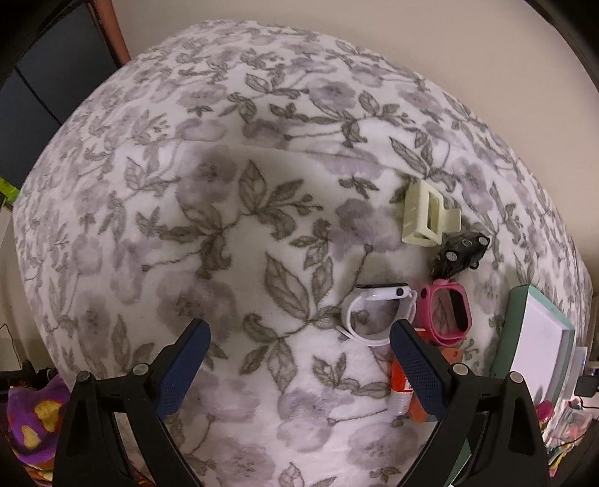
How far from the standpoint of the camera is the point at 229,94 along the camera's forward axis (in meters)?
0.222

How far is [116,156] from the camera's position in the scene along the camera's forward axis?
0.650 feet

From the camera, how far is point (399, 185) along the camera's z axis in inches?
7.69

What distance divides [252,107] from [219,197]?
0.121 meters

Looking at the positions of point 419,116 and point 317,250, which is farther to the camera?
point 419,116

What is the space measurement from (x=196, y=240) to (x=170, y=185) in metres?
0.067

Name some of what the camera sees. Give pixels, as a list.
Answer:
- white band (378,315)
- dark cabinet (45,94)

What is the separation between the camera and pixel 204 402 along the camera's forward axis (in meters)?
0.148

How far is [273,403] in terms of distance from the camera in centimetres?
15.1

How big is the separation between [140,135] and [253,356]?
0.922 feet

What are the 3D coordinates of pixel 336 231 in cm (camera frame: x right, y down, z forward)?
(3.1, -2.1, 18.5)

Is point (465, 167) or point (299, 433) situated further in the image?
point (465, 167)

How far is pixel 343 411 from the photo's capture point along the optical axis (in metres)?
0.151

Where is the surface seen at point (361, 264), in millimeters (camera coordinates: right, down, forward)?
(50, 6, 179)

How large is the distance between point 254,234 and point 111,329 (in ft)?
0.544

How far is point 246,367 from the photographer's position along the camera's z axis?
157 millimetres

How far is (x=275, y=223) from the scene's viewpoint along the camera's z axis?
0.603 feet
